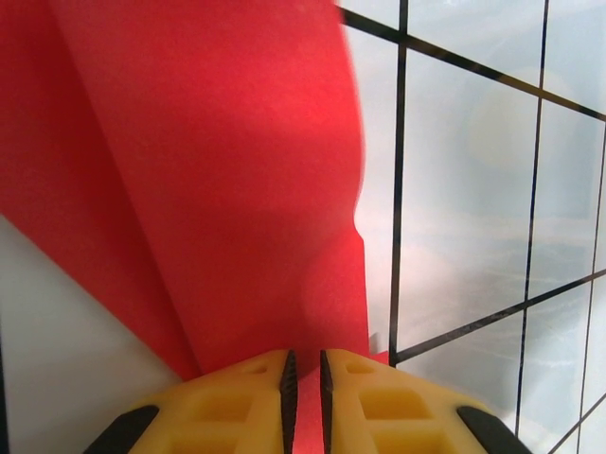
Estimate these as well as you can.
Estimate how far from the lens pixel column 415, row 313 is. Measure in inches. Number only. 5.0
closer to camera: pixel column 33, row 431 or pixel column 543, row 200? pixel column 33, row 431
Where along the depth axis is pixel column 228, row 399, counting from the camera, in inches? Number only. 2.8
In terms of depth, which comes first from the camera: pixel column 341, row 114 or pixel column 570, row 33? pixel column 341, row 114
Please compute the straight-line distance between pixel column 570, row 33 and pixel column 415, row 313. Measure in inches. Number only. 6.7
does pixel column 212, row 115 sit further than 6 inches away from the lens No
